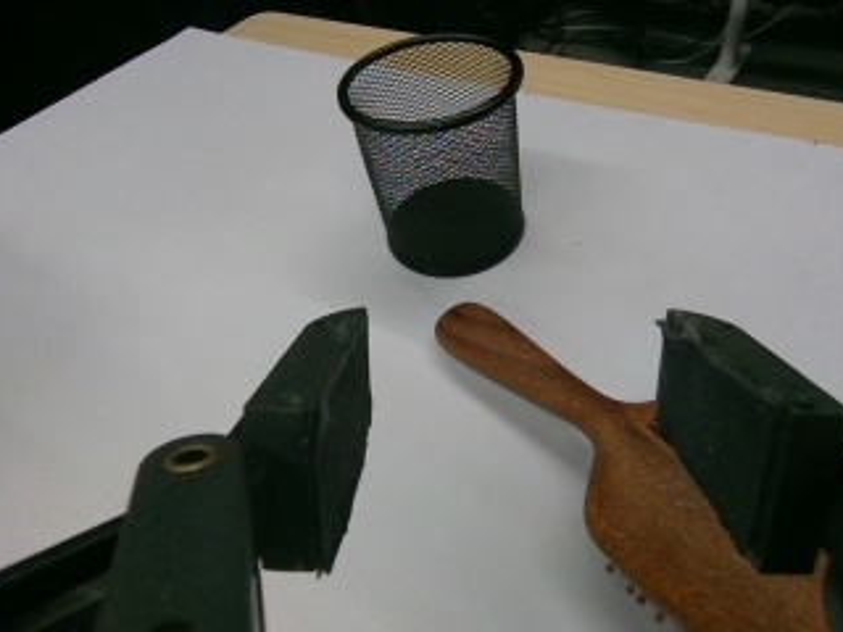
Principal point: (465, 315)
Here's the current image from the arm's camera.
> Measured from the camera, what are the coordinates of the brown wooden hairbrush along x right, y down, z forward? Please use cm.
[6.1, 6.9, 18.5]
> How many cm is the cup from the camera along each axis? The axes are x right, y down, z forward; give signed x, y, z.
[-1.9, -12.3, 31.3]
